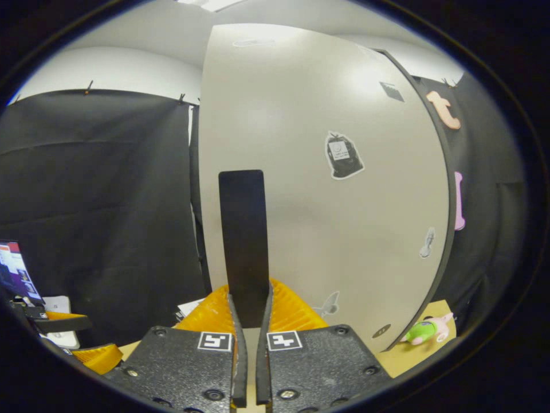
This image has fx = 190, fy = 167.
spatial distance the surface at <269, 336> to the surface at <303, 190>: 12.6 centimeters
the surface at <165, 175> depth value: 77.7 centimeters
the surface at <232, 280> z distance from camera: 11.2 centimeters
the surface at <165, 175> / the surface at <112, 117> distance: 59.4 centimeters
